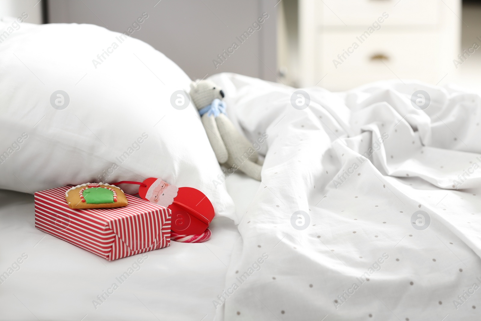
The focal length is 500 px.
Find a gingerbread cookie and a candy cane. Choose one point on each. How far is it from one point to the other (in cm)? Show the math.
Gingerbread cookie: at (95, 196), depth: about 70.3 cm
Candy cane: at (191, 237), depth: about 74.4 cm
Offset across the image: about 14.5 cm
Depth offset = 74.4 - 70.3 = 4.1 cm
Straight-line distance = sqrt(offset across the image^2 + depth offset^2) = sqrt(14.5^2 + 4.1^2) = 15.1 cm
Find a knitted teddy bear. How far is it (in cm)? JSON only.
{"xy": [223, 131], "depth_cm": 102.0}
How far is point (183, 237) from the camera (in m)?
0.746
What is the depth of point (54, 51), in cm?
78.8
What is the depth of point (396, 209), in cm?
76.5
